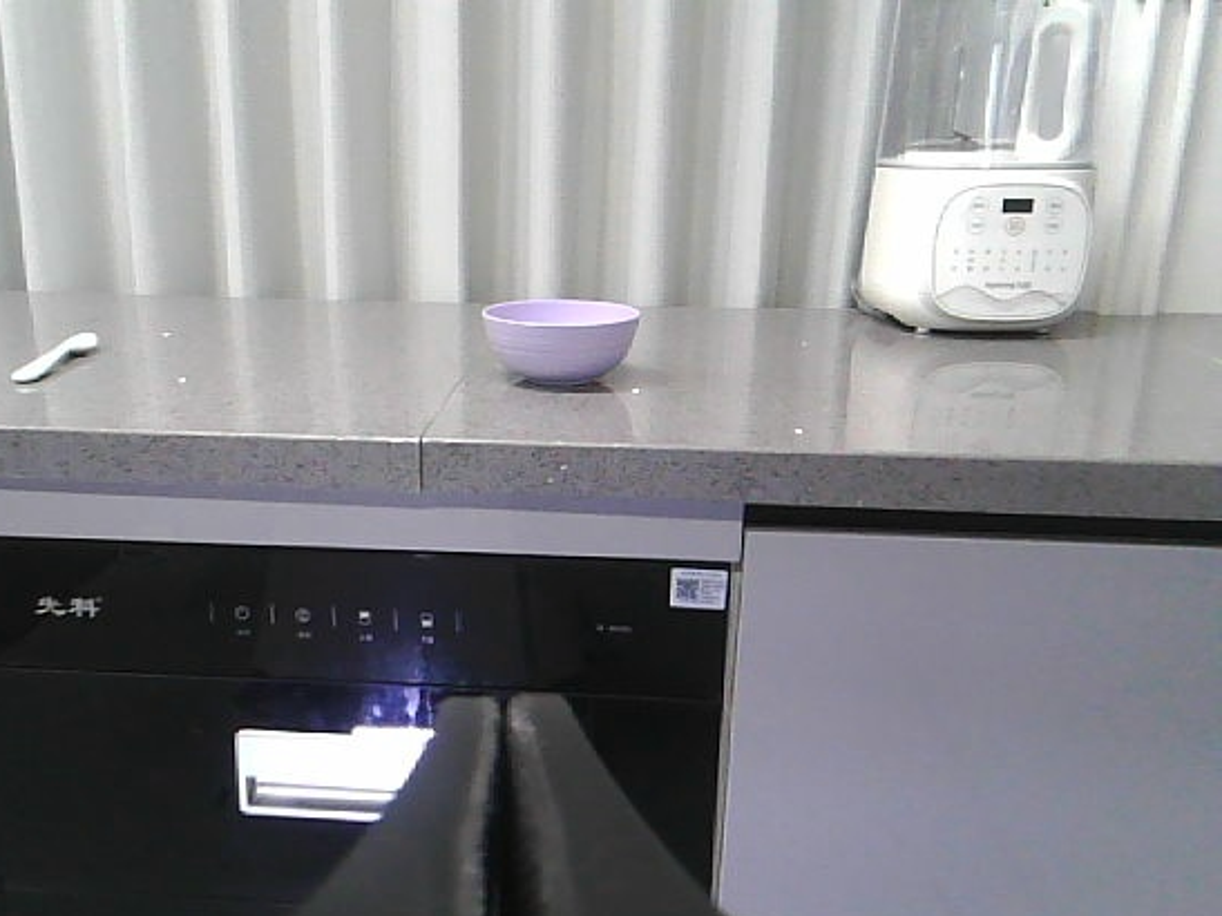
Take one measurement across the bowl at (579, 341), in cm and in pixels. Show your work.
Real size ≈ 11.7 cm
Edge pixels: (488, 341), (631, 341)
Size in pixels = 631 - 488 = 143 px
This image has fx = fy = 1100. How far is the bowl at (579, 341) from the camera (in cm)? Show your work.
Distance = focal length · real size / size in pixels = 1100 · 11.7 / 143 = 90.0 cm
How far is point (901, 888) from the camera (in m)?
0.85
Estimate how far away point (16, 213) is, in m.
1.47
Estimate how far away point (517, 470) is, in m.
0.76
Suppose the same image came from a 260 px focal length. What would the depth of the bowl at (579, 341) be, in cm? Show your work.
Distance = focal length · real size / size in pixels = 260 · 11.7 / 143 = 21.3 cm
